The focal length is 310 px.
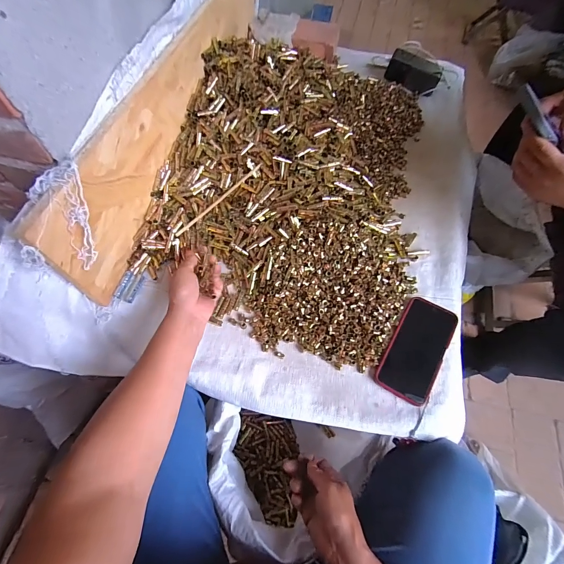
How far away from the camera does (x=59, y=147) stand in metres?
0.38

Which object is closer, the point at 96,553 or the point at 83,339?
the point at 96,553

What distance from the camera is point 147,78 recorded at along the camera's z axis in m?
0.48

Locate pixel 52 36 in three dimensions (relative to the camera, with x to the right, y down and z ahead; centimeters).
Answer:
(-25.4, -27.3, 34.1)

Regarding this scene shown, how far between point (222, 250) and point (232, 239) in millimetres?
28

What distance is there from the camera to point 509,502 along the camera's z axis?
0.65 meters

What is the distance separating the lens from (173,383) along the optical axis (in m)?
0.37

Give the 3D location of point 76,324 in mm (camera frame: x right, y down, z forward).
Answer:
(-306, 64, 458)

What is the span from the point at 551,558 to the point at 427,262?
613 mm

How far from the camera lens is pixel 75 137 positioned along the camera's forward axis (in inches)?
15.80

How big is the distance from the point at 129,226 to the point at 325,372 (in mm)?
399

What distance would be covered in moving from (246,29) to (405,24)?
4.614ft

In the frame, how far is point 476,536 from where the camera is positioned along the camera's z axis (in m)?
0.36

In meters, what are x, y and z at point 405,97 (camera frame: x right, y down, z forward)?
(0.296, -0.442, 0.734)

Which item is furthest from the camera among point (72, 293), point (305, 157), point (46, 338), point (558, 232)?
point (558, 232)

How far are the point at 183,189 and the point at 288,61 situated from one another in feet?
1.31

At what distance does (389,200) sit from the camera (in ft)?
2.04

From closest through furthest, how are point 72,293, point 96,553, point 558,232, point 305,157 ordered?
point 96,553
point 72,293
point 305,157
point 558,232

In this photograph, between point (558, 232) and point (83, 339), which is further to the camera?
point (558, 232)

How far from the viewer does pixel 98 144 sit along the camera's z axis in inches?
16.03

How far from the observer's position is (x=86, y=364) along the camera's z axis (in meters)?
0.46

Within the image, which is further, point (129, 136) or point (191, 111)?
point (191, 111)

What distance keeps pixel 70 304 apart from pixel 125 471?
270 mm
